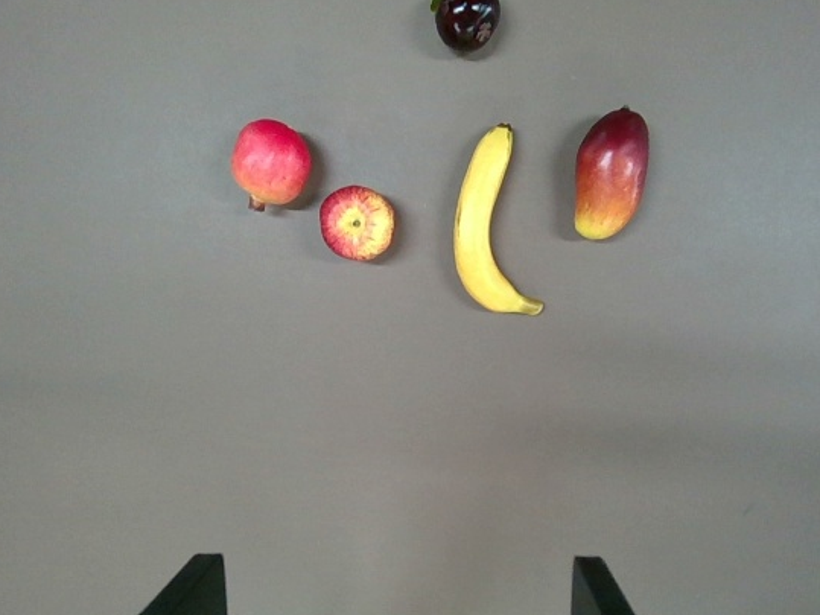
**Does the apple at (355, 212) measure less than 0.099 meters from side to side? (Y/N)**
Y.

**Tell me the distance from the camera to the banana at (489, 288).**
Approx. 0.599 meters.

